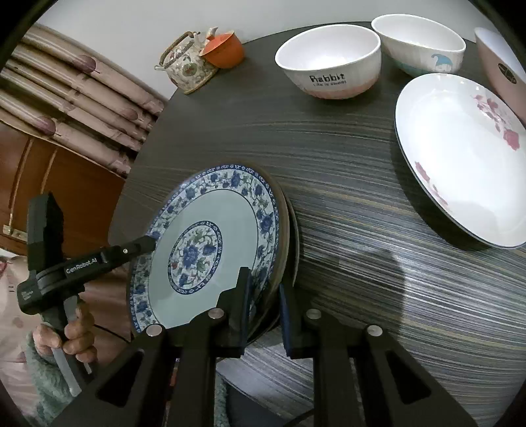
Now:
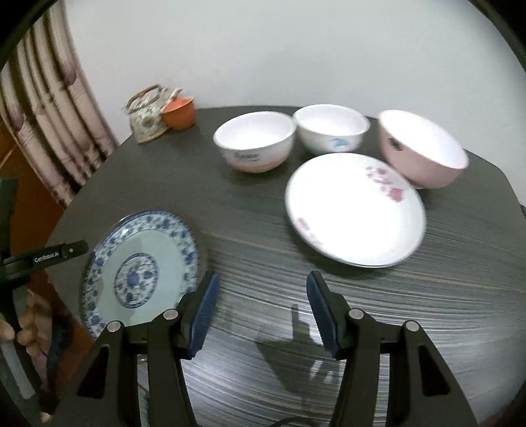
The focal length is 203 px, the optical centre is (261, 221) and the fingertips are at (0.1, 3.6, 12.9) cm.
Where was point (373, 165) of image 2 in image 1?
[482, 94]
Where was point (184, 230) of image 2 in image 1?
[259, 185]
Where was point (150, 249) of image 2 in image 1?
[214, 215]
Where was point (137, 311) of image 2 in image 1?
[191, 298]
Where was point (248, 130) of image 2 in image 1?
[317, 48]
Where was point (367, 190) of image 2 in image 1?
[481, 128]
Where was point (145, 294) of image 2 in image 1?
[202, 276]
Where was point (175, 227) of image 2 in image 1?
[247, 182]
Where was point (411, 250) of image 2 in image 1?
out of view
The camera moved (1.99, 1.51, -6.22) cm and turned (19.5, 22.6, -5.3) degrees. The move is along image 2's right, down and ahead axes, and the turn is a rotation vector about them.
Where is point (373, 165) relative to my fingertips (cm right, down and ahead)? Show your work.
Match in image 1: (482, 94)
Lens distortion: too large to triangulate
Estimated depth ≈ 24.0 cm
Right of the camera ≈ 15.3 cm
Down from the camera ≈ -7.8 cm
Offset = (right, down, depth) − fingertips = (15.3, -7.8, 24.0) − (0.1, 3.6, 12.9) = (15.2, -11.4, 11.1) cm
Between the fingers? no
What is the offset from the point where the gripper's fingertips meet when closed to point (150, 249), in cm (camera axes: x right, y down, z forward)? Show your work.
Match in image 1: (214, 215)
Lens distortion: too large to triangulate
Estimated depth ≈ 22.3 cm
Right of the camera ≈ -13.8 cm
Down from the camera ≈ 3.5 cm
Offset = (right, down, depth) − fingertips = (-13.8, 3.5, 22.3) − (0.1, 3.6, 12.9) = (-13.9, -0.1, 9.4) cm
Between the fingers? no
